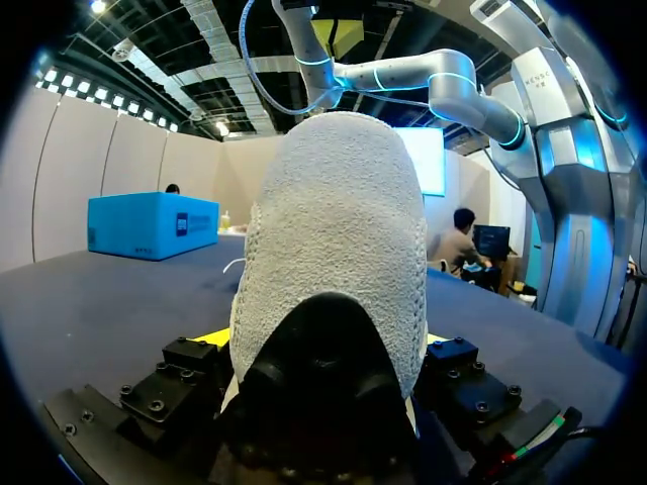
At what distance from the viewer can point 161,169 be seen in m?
1.825

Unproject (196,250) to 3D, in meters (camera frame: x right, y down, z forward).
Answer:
(-0.343, 0.007, 0.515)

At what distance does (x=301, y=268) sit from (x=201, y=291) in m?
0.221

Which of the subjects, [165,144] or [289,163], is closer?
[289,163]

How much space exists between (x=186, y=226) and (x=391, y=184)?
0.529 meters

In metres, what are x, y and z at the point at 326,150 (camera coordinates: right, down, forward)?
(0.002, -0.041, 0.083)

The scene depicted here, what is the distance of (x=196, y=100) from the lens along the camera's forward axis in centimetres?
399.9

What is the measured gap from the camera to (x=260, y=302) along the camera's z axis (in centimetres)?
7.2

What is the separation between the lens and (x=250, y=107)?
4.719m

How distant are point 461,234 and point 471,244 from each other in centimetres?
17.4

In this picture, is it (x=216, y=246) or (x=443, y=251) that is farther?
(x=443, y=251)

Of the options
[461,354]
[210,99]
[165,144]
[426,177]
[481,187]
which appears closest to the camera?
[461,354]

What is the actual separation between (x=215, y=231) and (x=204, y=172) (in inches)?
88.13

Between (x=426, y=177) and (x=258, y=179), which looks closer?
(x=426, y=177)

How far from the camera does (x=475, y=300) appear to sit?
0.261 m

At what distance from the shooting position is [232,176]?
2466mm

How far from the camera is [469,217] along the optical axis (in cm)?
166.9

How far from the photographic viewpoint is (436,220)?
6.669 ft

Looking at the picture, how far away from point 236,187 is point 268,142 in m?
0.688

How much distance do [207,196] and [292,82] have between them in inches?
150.21

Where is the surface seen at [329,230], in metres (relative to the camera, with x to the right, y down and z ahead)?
(0.003, -0.006, 0.075)

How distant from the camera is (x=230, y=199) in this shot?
250.1 centimetres

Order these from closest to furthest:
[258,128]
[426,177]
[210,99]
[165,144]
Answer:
1. [426,177]
2. [165,144]
3. [210,99]
4. [258,128]
